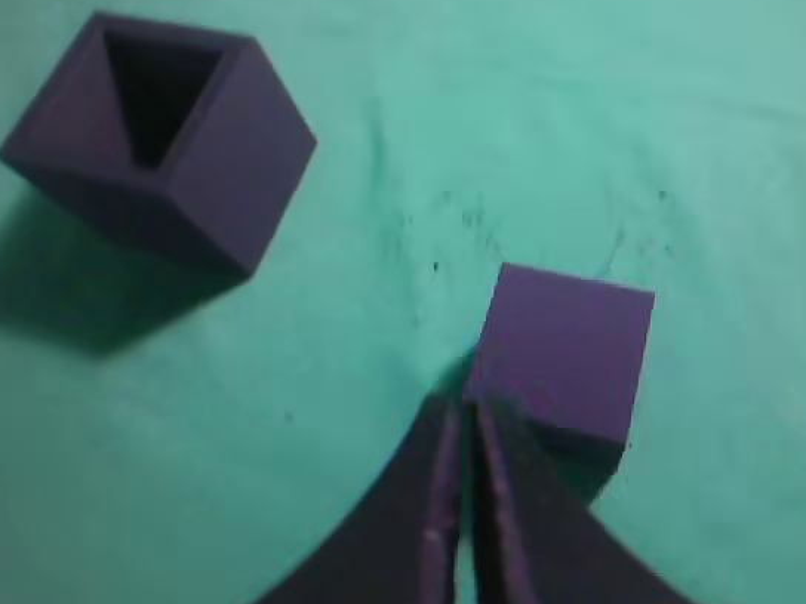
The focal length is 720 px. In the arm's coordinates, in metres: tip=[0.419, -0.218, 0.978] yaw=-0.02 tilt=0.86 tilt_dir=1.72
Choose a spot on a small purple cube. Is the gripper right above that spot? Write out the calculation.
Small purple cube: pixel (563, 350)
Going straight down, the gripper lands at: (538, 481)
Offset right in the image ≈ 0.015 m
Offset up in the image ≈ 0.036 m
Image right, in the arm's axes = (cos(yaw), sin(yaw)) = (cos(-0.02), sin(-0.02)) = (1.000, -0.020)
Image up, in the arm's axes = (-sin(yaw), cos(yaw)) = (0.020, 1.000)
Move = offset right × image right + offset up × image up = 0.015 × (1.000, -0.020) + 0.036 × (0.020, 1.000) = (0.016, 0.036) m
Goal = tip + move = (0.419, -0.218) + (0.016, 0.036) = (0.435, -0.182) m
Length of the move = √(0.016² + 0.036²) = 0.039 m
Lined up (within 0.02 m)? 0.039 ≥ 0.02, so no
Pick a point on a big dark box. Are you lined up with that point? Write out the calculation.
Big dark box: pixel (159, 136)
Going straight down, the gripper lands at: (538, 481)
Offset right in the image ≈ -0.168 m
Offset up in the image ≈ 0.160 m
Image right, in the arm's axes = (cos(yaw), sin(yaw)) = (cos(-0.02), sin(-0.02)) = (1.000, -0.020)
Image up, in the arm's axes = (-sin(yaw), cos(yaw)) = (0.020, 1.000)
Move = offset right × image right + offset up × image up = -0.168 × (1.000, -0.020) + 0.160 × (0.020, 1.000) = (-0.165, 0.163) m
Goal = tip + move = (0.419, -0.218) + (-0.165, 0.163) = (0.254, -0.055) m
Length of the move = √((-0.165)² + 0.163²) = 0.232 m
Lined up (within 0.02 m)? 0.232 ≥ 0.02, so no
